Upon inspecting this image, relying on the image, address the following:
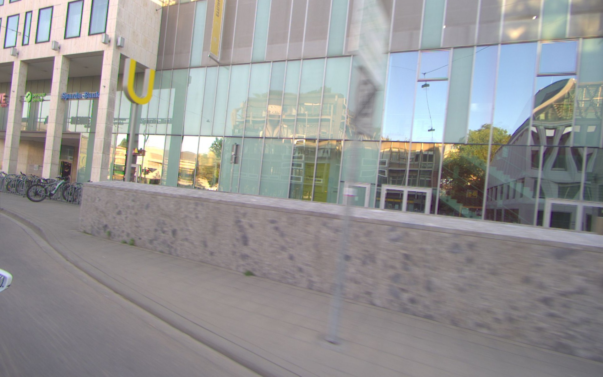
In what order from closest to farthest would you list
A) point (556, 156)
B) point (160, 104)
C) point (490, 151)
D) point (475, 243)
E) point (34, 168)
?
point (475, 243)
point (490, 151)
point (160, 104)
point (34, 168)
point (556, 156)

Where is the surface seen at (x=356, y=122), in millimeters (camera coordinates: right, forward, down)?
(533, 3069, -710)

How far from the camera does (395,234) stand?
4.42 meters

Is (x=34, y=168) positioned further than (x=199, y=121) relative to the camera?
Yes

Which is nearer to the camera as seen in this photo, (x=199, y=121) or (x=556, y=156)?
(x=199, y=121)

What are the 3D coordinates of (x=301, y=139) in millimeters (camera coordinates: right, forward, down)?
(-78, 17973, -3192)

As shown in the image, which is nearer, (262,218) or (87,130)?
(262,218)

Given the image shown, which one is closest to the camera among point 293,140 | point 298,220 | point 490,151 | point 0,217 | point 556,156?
point 298,220

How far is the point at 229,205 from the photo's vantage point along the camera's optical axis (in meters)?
5.52

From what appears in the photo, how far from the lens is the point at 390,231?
175 inches

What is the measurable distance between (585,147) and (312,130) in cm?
1240

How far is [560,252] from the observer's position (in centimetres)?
371

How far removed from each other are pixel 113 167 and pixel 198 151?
26.7 ft

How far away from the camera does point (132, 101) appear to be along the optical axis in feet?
26.5

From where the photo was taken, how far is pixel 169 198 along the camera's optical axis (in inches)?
239

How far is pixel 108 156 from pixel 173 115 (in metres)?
4.87

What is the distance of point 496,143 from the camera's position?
1429 centimetres

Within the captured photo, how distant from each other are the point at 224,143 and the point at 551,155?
124ft

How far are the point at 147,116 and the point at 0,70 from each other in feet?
50.0

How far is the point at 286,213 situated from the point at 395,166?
5214 cm

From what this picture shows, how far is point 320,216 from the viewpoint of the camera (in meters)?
4.87

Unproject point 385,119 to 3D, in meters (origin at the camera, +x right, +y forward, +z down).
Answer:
(0.88, 3.31, -0.79)

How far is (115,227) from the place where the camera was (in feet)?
21.5
